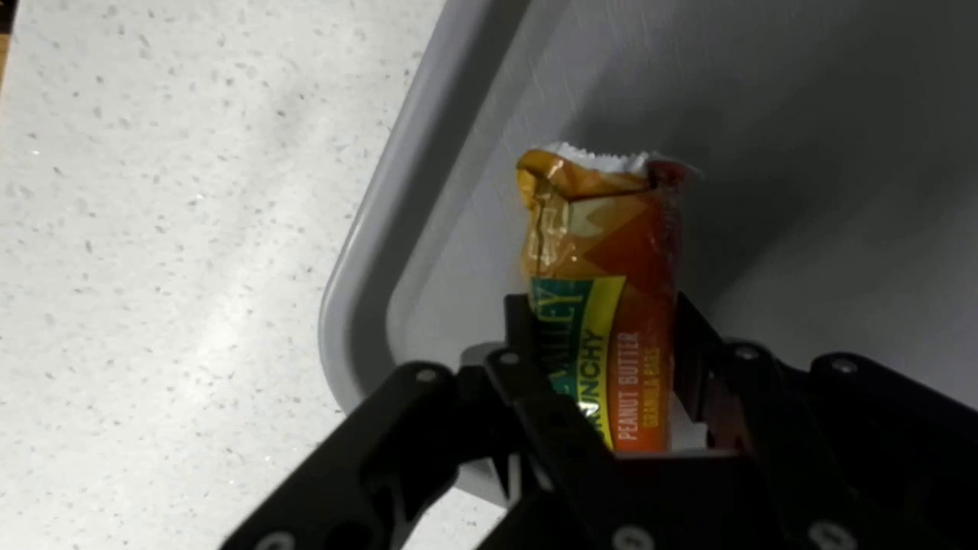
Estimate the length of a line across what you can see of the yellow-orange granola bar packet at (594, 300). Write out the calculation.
Actual size: about 3.8 cm
Endpoints: (528, 296), (674, 306)
Size in the image = sqrt((674 - 528)^2 + (306 - 296)^2) = 146 px
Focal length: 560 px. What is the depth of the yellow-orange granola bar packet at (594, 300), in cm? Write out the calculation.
Distance = focal length * actual size / size in the image = 560 * 3.8 / 146 = 14.6 cm
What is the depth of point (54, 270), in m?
0.21
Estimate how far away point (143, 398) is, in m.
0.23
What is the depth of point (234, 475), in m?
0.24
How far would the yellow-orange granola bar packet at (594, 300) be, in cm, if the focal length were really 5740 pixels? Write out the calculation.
Distance = focal length * actual size / size in the image = 5740 * 3.8 / 146 = 149.4 cm
